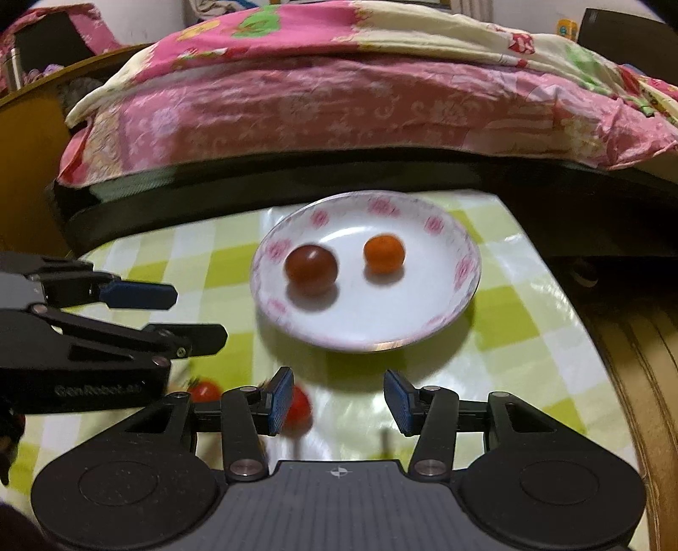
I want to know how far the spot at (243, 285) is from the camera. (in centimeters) Approximately 27.8 centimeters.
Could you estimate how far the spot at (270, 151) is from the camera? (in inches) Depth: 12.4 inches.
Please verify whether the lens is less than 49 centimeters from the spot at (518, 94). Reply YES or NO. YES.
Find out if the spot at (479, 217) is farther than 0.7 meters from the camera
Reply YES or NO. NO.
